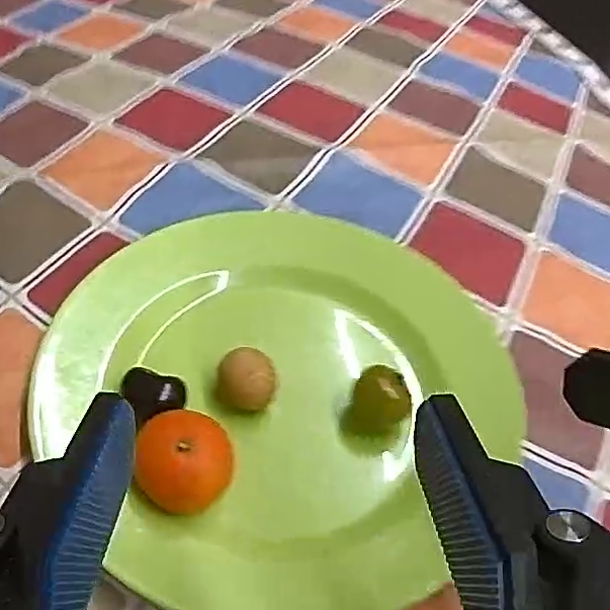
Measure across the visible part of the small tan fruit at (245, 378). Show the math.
Actual size: about 3.0 cm
Edges: (245, 347), (245, 415)
Size in pixels = 415 - 347 = 68 px
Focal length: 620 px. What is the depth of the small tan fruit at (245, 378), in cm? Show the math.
Depth = focal length * actual size / size in pixels = 620 * 3.0 / 68 = 27.4 cm
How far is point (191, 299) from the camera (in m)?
0.312
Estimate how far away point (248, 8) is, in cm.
60.7
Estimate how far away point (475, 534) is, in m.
0.085
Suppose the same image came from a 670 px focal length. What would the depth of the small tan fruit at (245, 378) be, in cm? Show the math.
Depth = focal length * actual size / size in pixels = 670 * 3.0 / 68 = 29.6 cm
